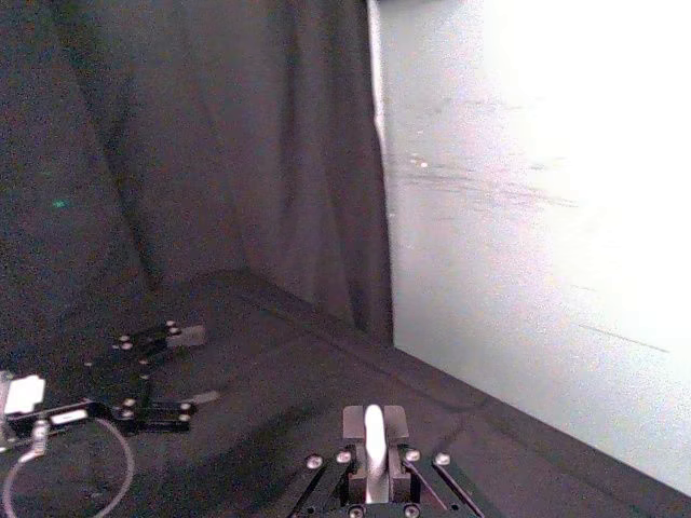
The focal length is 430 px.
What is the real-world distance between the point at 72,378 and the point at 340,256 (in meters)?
0.63

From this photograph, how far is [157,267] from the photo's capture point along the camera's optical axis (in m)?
0.80

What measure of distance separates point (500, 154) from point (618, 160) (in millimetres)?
171

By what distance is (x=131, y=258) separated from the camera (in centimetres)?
76.4

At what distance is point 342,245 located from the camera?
919 millimetres

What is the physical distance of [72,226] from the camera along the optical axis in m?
0.69

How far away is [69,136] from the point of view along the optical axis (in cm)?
65.2

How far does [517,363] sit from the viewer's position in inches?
30.99

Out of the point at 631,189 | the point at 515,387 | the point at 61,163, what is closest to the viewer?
the point at 631,189

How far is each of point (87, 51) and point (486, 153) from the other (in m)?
0.64

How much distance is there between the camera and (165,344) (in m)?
0.41

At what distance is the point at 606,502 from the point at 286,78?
758 mm

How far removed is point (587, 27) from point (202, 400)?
634 millimetres

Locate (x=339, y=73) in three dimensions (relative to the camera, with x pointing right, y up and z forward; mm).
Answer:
(-10, 347, 791)

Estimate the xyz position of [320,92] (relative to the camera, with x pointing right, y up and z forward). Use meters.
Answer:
(-0.047, 0.316, 0.801)

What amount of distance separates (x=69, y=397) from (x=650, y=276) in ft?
2.27

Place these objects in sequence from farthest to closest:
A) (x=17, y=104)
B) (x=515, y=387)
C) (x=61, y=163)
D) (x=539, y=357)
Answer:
(x=515, y=387), (x=539, y=357), (x=61, y=163), (x=17, y=104)

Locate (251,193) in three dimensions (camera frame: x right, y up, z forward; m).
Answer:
(-0.185, 0.130, 0.837)

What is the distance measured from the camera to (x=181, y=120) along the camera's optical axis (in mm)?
736

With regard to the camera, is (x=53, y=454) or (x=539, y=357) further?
(x=539, y=357)

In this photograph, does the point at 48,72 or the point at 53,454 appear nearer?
the point at 53,454

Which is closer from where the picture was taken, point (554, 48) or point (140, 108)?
point (554, 48)

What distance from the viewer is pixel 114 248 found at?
74.2 centimetres
